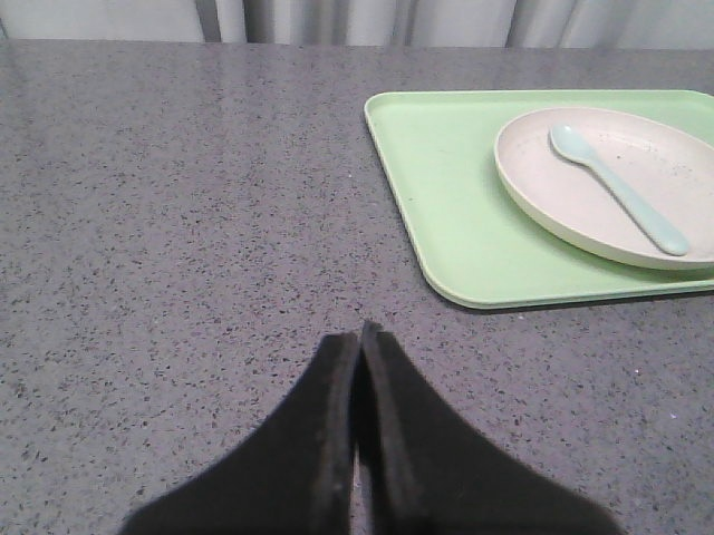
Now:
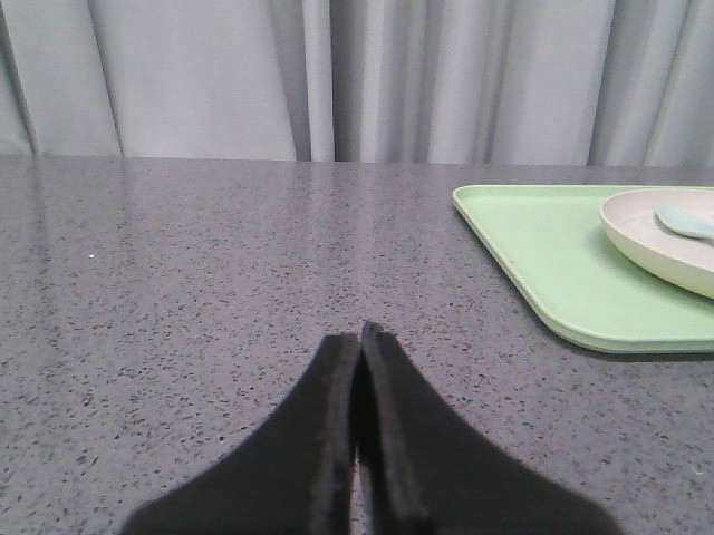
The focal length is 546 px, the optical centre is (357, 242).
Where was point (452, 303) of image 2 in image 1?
[351, 254]
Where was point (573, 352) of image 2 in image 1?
[446, 307]
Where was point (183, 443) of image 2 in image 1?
[112, 430]
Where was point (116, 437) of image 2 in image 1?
[53, 429]
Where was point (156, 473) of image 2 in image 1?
[92, 463]
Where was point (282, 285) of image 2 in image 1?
[193, 238]
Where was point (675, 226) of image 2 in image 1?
[563, 151]
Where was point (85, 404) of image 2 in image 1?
[18, 395]
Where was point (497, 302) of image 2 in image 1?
[391, 250]
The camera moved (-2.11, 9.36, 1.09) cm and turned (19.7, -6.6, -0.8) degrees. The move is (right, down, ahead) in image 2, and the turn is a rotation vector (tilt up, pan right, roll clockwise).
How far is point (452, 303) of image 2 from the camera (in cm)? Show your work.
In image 1: (351, 254)
Lens distortion: small
With the camera's turn undone = (351, 254) rotated by (-19.7, 6.6, 0.8) degrees = (415, 452)
Shift in y = 452 - 303 = 149 px
Pixels from centre = 452 - 242 = 210 px
Depth = (focal length × move down - pixels from centre × move ahead) / shift = (546 × 9.36 - 210 × 1.09) / 149 = (5110.56 - 228.9) / 149 = 4881.66 / 149 = 32.8 cm
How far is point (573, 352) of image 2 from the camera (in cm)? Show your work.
In image 1: (446, 307)
Lens distortion: small
With the camera's turn undone = (446, 307) rotated by (-19.7, 6.6, 0.8) degrees = (524, 521)
Shift in y = 521 - 352 = 169 px
Pixels from centre = 521 - 242 = 279 px
Depth = (focal length × move down - pixels from centre × move ahead) / shift = (546 × 9.36 - 279 × 1.09) / 169 = (5110.56 - 304.11) / 169 = 4806.45 / 169 = 28.4 cm
